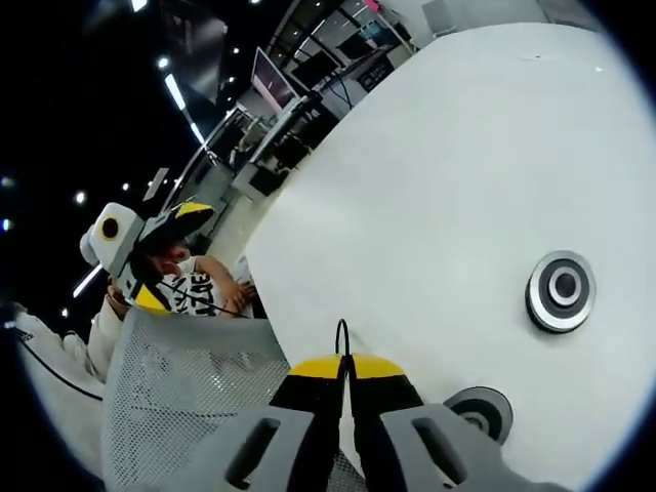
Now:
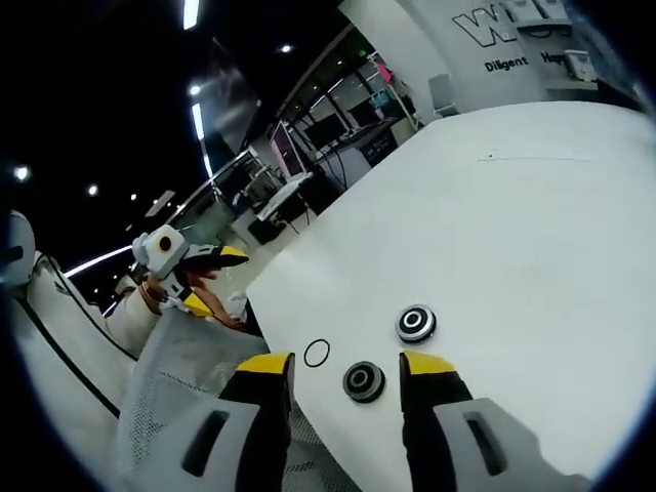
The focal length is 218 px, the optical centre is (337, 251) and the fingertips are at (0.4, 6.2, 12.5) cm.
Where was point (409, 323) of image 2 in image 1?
[558, 296]
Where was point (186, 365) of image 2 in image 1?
[163, 382]
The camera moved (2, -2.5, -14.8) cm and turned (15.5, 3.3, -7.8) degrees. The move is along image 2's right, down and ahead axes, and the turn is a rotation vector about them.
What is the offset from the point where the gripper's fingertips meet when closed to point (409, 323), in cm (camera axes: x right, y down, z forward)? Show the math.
Same point in image 1: (558, 296)
Lens distortion: too large to triangulate
Depth by eye: about 20.4 cm
Right of the camera: about 7.4 cm
Down from the camera: about 7.3 cm
From the fingertips = (right, down, depth) - fingertips = (7.4, 7.3, 20.4) - (0.4, 6.2, 12.5) = (7.0, 1.1, 7.9) cm
Between the fingers? no
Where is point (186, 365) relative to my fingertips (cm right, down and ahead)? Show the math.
Same point in image 1: (163, 382)
Lens distortion: too large to triangulate
Depth by eye: about 21.8 cm
Right of the camera: about -21.1 cm
Down from the camera: about 15.9 cm
From the fingertips = (right, down, depth) - fingertips = (-21.1, 15.9, 21.8) - (0.4, 6.2, 12.5) = (-21.5, 9.7, 9.3) cm
Between the fingers? no
